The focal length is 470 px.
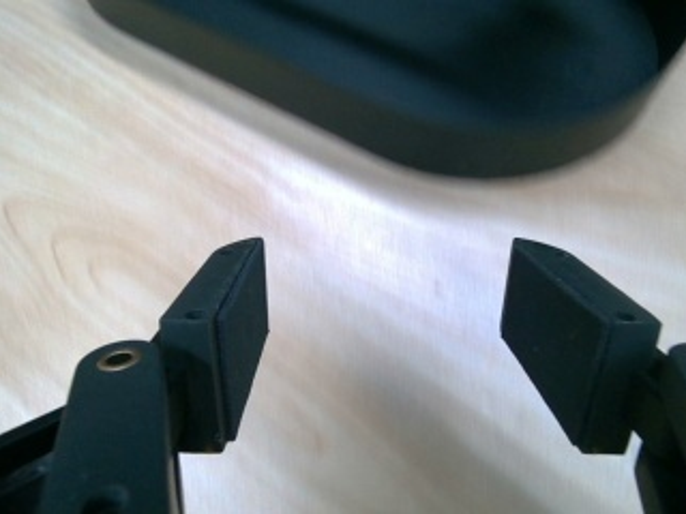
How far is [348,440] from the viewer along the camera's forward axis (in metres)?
0.135

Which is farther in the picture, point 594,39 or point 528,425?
point 594,39

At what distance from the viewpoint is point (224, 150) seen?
0.609 ft

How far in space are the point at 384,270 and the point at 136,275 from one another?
8.7 centimetres

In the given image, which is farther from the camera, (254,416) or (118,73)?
(118,73)

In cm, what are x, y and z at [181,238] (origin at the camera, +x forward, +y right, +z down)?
(16.9, -5.8, -0.7)

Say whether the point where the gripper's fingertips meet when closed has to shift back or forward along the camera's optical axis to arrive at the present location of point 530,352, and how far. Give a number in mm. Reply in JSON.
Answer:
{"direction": "back", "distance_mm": 18}

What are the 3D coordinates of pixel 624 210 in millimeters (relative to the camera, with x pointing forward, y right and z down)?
(159, 98, -16)

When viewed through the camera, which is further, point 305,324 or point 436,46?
point 436,46

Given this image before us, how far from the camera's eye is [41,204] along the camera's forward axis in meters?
0.182

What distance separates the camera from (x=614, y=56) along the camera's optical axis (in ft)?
0.618

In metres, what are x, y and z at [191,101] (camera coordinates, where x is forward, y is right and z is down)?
(0.199, -0.065, -0.066)

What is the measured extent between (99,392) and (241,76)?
15.7cm

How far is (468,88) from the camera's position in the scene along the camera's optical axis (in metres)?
0.187

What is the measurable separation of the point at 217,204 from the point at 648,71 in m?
0.178

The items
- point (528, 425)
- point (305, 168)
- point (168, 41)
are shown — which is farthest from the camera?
point (168, 41)

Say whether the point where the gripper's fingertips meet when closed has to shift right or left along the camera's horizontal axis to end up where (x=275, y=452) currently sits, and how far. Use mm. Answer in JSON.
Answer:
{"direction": "left", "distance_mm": 30}

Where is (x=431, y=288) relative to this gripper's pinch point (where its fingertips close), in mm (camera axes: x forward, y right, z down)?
(41, 19, 4)

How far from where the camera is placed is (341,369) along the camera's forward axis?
144mm

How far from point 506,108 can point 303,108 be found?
0.079 m

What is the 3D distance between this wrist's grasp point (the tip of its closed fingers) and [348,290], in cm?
4.4

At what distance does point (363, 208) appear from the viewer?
0.168 m

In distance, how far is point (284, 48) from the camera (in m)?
0.206

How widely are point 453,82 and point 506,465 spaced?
14.3cm

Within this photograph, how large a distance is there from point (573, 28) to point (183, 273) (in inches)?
7.43

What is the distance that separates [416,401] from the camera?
5.41 inches

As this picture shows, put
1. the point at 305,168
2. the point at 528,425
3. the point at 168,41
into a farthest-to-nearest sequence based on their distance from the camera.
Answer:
the point at 168,41 → the point at 305,168 → the point at 528,425
